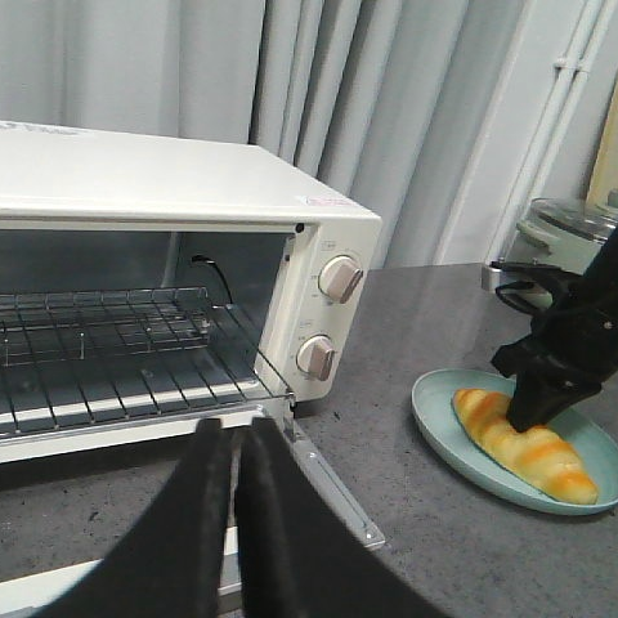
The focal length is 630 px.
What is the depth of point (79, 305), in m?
0.613
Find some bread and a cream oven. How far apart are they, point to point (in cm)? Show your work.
Bread: pixel (537, 456), depth ≈ 54.8 cm
Cream oven: pixel (81, 290), depth ≈ 62.9 cm
Gap in the image plane ≈ 43.7 cm
Depth gap = 62.9 − 54.8 = 8.1 cm
Straight-line distance = √(gap in the image plane² + depth gap²) = √(43.7² + 8.1²) = 44.4 cm
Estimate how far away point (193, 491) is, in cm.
8.3
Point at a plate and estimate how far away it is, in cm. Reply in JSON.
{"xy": [605, 462], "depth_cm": 58.7}
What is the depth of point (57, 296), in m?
0.606
